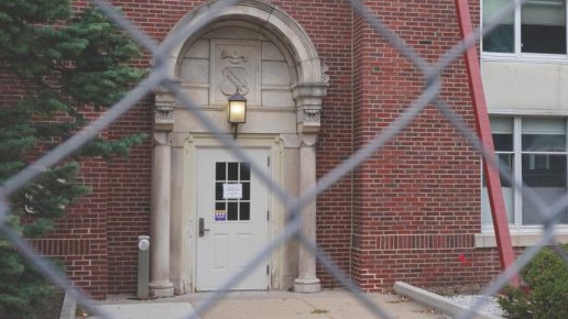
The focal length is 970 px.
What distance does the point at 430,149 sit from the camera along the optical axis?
14563 mm

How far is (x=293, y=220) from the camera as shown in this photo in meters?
1.17

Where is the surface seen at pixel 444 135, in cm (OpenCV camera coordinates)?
(242, -35, 1453)

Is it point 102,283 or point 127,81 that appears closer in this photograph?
point 127,81

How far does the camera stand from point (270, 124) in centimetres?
1521

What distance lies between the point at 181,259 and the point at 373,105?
3.69 meters

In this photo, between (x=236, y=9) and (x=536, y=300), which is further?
(x=236, y=9)

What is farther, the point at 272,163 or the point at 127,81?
the point at 272,163

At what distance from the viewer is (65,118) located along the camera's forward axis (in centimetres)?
1286

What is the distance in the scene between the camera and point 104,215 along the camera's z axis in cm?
1395

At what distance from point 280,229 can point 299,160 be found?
3.81 feet

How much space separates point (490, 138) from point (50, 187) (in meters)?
6.22

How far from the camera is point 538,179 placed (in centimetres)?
1509

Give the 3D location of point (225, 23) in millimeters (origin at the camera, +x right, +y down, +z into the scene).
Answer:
(-882, -2067, 14904)

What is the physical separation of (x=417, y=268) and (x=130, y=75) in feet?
19.1

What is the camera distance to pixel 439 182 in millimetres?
14593

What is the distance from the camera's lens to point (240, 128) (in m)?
15.0

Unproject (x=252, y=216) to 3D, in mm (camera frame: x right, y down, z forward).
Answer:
(-468, 873, 15299)

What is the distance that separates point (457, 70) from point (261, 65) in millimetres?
3036

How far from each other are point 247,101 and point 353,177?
2.02m

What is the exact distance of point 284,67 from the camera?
1523cm
